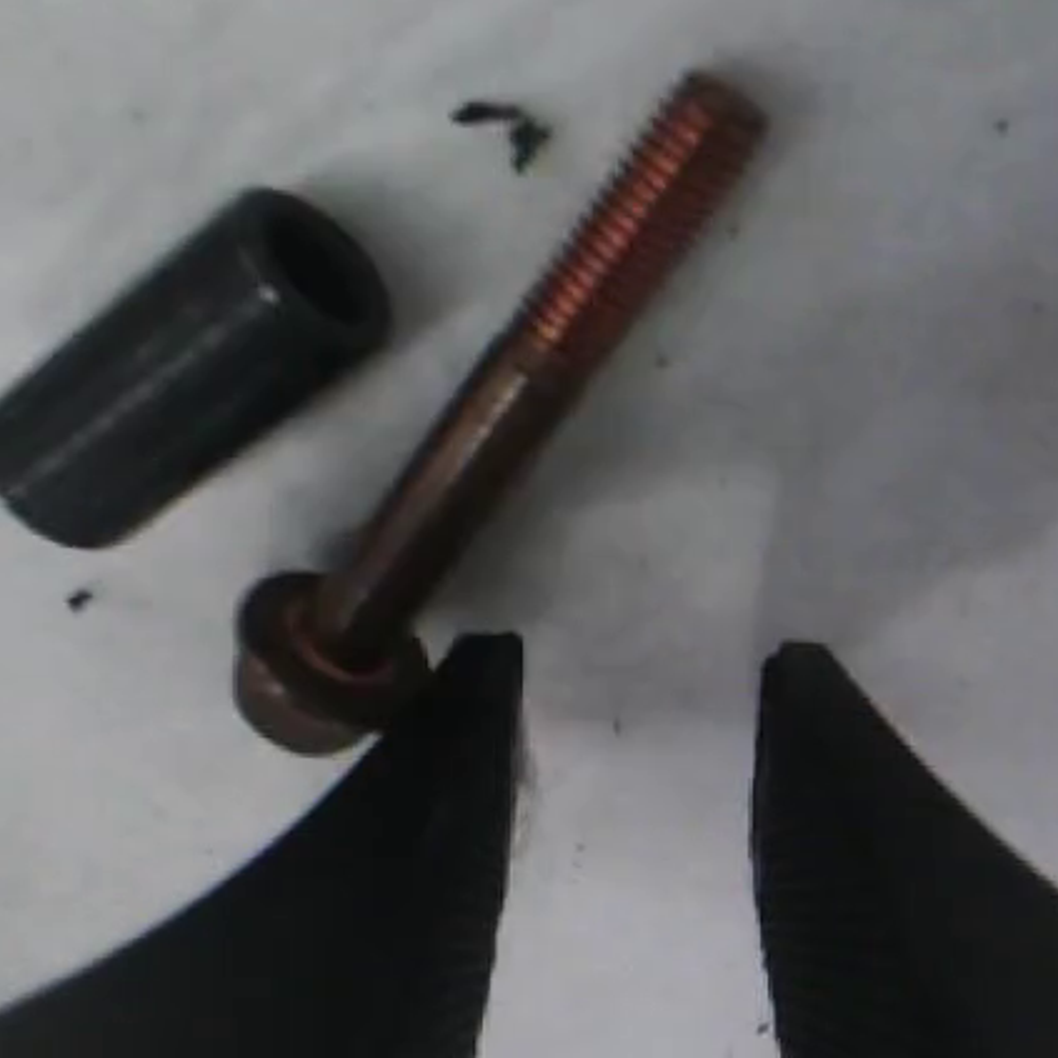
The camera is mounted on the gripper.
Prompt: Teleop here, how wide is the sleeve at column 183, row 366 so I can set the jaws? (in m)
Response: 0.016 m

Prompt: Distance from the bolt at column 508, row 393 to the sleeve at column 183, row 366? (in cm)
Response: 2.8 cm

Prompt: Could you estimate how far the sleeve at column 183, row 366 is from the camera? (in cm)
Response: 10.3 cm

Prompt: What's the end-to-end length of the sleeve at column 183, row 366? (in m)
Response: 0.038 m

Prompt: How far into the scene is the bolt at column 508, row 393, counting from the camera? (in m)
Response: 0.110 m

